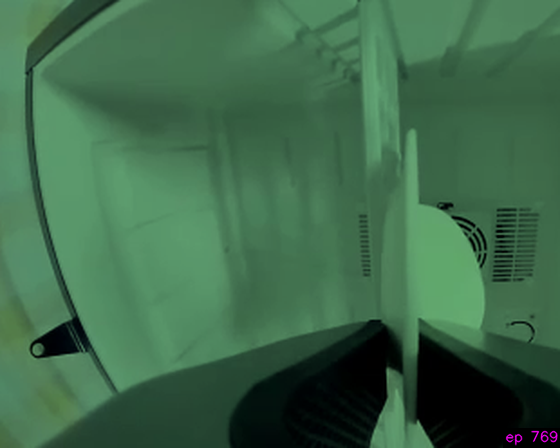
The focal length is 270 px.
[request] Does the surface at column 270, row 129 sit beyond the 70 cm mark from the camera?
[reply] Nope
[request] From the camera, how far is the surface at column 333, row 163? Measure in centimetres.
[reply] Around 27.2 cm
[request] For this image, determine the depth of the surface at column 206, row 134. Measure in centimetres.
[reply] Around 31.4 cm
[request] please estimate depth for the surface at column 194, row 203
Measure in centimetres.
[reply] Around 31.4 cm
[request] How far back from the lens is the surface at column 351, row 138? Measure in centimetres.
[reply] Around 25.5 cm
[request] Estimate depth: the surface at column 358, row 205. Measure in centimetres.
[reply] Around 27.1 cm
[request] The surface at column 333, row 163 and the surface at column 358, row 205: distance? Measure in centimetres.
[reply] Around 5.0 cm
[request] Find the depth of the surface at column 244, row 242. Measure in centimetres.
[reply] Around 35.4 cm
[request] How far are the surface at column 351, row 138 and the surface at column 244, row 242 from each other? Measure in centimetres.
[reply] Around 18.2 cm
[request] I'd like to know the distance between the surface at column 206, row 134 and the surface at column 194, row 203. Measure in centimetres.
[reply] Around 7.6 cm
